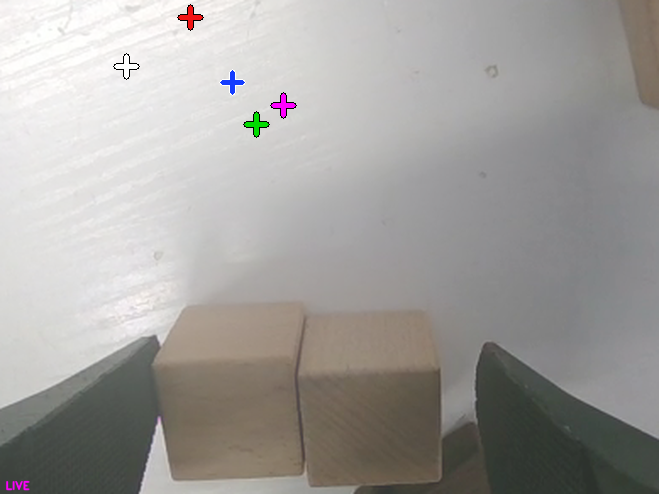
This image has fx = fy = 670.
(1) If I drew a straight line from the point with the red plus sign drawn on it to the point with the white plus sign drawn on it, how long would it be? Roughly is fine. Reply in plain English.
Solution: Just about 0.02 m.
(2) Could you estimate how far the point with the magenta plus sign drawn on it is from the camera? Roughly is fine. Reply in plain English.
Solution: Close to 0.15 m.
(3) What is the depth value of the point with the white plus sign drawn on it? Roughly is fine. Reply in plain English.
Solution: About 0.15 m from the camera.
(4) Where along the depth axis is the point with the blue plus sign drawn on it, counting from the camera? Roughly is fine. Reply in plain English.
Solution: Roughly 0.15 m.
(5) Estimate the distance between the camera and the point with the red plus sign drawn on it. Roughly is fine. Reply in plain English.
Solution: Somewhere near 0.14 m.
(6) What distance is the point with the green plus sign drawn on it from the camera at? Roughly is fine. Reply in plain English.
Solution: The camera is 0.15 m from the point with the green plus sign drawn on it.
